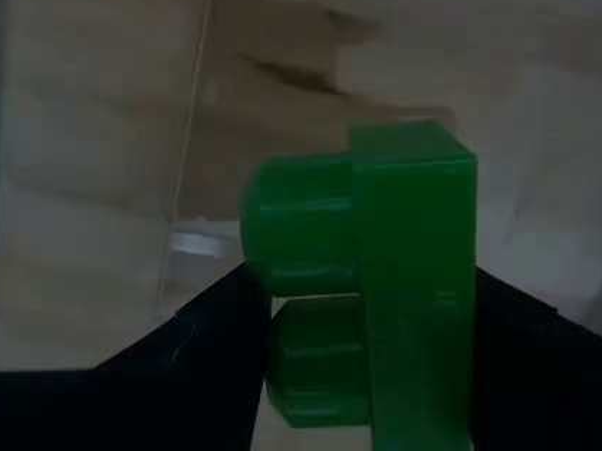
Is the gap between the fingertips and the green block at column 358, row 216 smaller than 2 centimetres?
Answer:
nope
